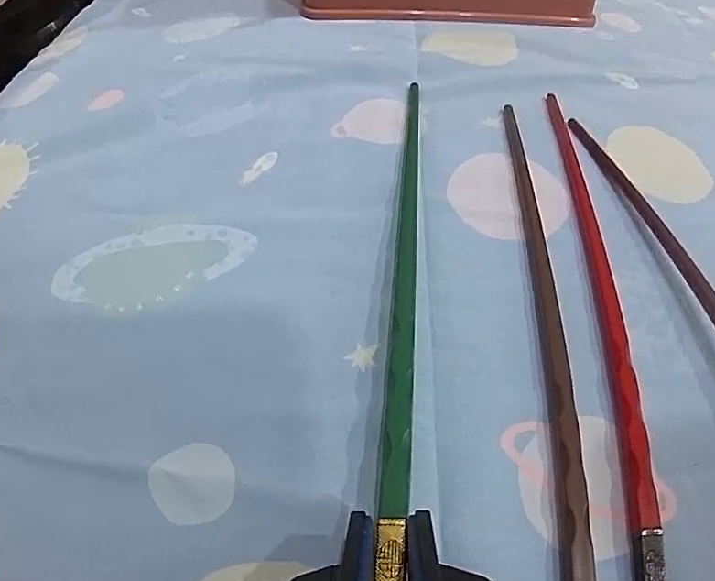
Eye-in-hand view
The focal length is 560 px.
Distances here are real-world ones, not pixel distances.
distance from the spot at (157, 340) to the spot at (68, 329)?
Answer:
3.5 centimetres
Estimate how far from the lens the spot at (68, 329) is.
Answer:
17.0 centimetres
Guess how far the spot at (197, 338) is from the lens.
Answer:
16.6 centimetres
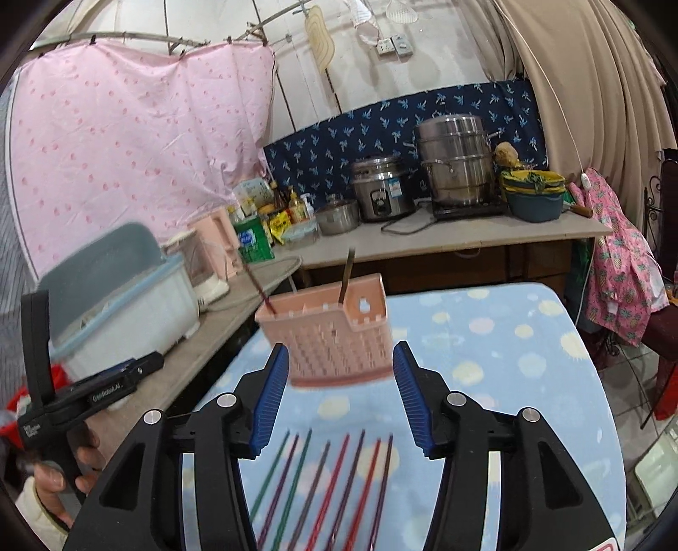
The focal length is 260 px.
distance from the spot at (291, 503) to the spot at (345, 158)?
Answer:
132.8 centimetres
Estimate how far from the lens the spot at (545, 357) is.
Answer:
29.5 centimetres
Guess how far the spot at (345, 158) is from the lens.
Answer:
120.9 centimetres
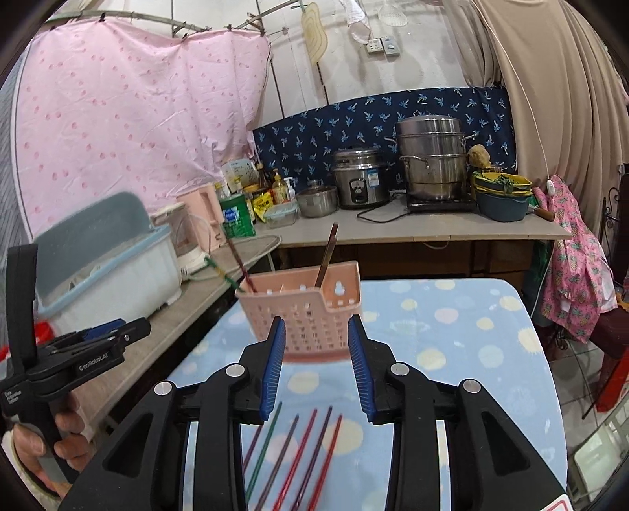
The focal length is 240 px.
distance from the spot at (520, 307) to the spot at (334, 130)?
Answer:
114.9 centimetres
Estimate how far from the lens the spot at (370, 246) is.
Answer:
83.5 centimetres
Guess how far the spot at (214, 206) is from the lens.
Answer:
79.1 centimetres
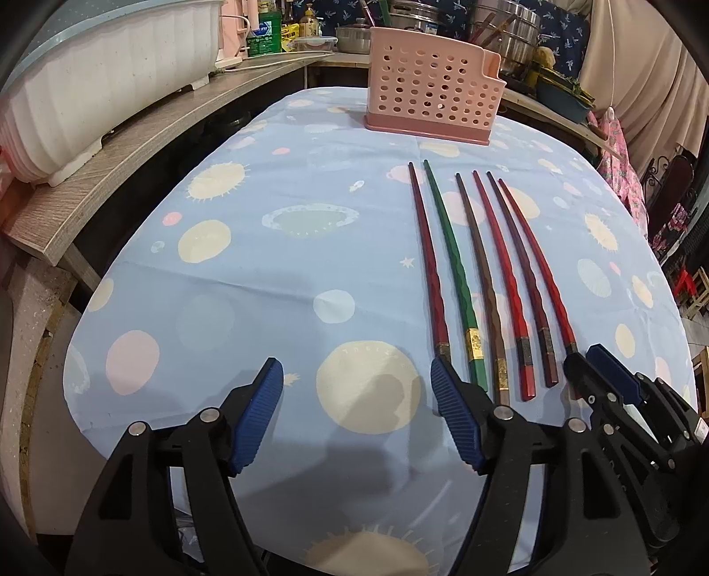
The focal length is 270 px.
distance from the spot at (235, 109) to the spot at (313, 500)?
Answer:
70.6 centimetres
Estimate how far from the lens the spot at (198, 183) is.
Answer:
23.5 centimetres
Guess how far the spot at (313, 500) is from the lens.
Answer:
9.7 centimetres
